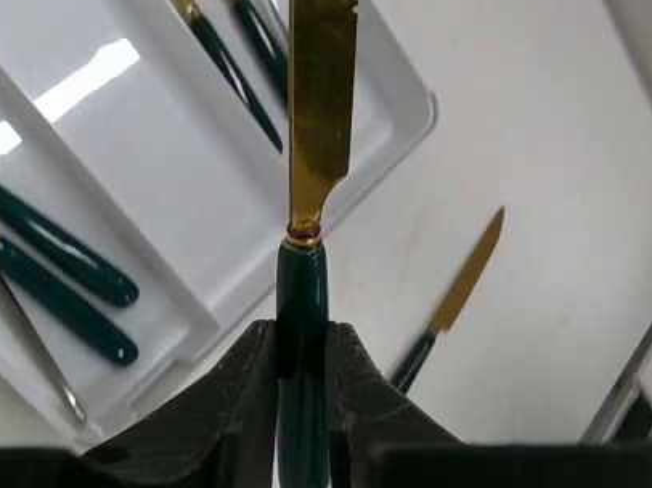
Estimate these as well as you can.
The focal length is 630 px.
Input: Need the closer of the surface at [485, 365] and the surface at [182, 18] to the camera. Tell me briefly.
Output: The surface at [182, 18], I think.
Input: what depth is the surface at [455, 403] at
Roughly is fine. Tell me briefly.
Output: Approximately 425 millimeters.
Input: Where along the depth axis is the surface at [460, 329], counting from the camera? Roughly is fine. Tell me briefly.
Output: The camera is 430 millimeters from the surface at [460, 329].
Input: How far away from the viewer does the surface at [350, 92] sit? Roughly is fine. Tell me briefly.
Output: Around 116 millimeters.
